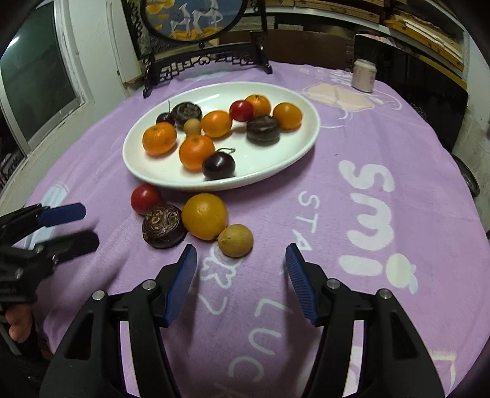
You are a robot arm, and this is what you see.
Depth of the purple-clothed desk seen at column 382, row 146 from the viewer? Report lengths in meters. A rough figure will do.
Close to 0.21 meters.
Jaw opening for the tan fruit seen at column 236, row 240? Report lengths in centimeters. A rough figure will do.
About 3 centimeters.
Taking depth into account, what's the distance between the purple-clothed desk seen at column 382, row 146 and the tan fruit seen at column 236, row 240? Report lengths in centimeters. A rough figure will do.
The distance is about 24 centimeters.
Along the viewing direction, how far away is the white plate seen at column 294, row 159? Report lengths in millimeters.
That's 153 millimeters.
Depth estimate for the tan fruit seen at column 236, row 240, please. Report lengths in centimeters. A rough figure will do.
The tan fruit seen at column 236, row 240 sits about 13 centimeters away.
